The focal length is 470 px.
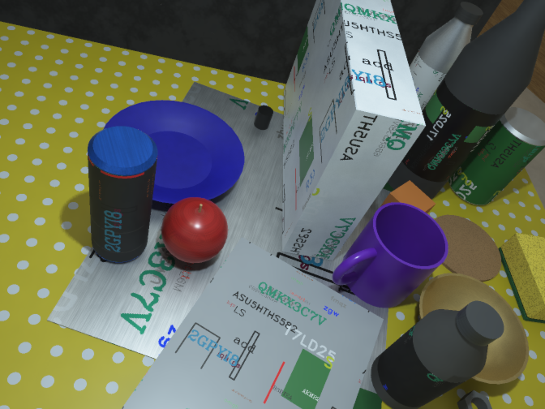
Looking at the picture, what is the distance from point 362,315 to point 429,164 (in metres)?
0.216

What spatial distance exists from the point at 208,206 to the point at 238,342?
0.128 metres

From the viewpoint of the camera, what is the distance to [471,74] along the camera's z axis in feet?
1.597

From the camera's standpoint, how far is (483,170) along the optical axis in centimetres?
60.1

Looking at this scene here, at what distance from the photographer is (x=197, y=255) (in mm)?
435

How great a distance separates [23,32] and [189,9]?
1.134ft

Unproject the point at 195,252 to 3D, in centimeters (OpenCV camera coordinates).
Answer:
(-7.2, 4.5, 43.3)

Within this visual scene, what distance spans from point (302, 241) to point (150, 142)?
19.6 cm

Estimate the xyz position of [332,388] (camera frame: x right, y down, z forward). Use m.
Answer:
(0.050, 0.157, 0.402)

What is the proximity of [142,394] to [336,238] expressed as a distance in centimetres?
23.7

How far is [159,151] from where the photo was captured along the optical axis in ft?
1.786

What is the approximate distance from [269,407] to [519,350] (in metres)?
0.273

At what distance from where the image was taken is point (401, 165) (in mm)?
596

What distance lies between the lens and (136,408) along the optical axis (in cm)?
35.0

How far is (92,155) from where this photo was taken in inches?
13.78

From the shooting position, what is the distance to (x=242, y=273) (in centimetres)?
44.9

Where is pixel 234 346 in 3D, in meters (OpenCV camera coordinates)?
(-0.033, 0.121, 0.402)

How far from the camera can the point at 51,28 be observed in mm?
910
